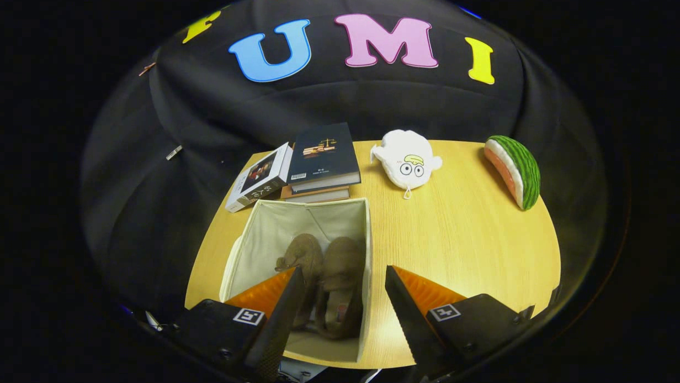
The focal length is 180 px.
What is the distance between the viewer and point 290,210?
0.981 feet

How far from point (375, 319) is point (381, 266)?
133mm

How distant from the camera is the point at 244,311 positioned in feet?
0.21

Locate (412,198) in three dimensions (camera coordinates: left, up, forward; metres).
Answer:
(-0.189, -0.019, 0.451)

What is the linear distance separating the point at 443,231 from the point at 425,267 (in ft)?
0.36

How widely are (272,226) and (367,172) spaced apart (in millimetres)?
343

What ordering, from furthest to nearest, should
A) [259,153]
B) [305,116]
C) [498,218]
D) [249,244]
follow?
[259,153], [305,116], [498,218], [249,244]

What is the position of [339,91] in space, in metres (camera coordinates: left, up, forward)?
(0.004, 0.433, 0.587)

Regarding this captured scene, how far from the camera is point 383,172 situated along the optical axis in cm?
53.5

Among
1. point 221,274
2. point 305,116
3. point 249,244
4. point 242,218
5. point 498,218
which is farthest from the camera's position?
point 305,116

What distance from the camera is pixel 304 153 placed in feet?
1.53

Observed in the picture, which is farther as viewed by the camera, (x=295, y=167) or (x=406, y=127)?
(x=406, y=127)

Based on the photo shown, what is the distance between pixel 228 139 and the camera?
0.73 metres

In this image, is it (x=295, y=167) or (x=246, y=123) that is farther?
(x=246, y=123)

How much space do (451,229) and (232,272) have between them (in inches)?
17.82

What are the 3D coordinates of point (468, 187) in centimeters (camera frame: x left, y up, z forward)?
(-37.2, 1.9, 43.2)

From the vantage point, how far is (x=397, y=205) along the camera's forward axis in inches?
17.52

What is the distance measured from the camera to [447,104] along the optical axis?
0.58 m

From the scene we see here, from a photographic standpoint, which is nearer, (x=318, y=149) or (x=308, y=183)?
(x=308, y=183)

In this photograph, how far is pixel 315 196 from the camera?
0.42 meters

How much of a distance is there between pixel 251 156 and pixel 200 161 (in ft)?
1.05

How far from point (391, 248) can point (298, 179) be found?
26.9 centimetres

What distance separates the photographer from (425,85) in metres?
0.53
